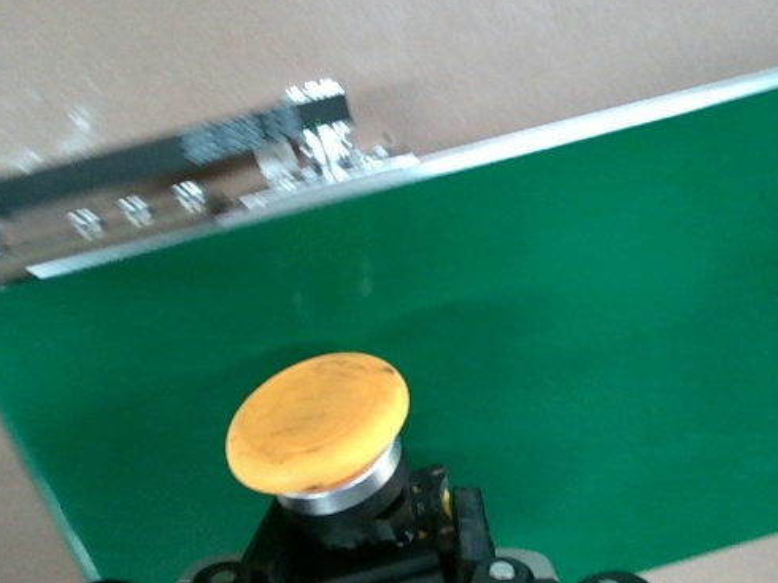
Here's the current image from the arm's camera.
Estimate the distance between the camera and the yellow-orange button.
=> It's roughly 12.1 centimetres from the lens.
For a two-finger grasp, how wide is the yellow-orange button?
=> I'd estimate 3.8 centimetres.
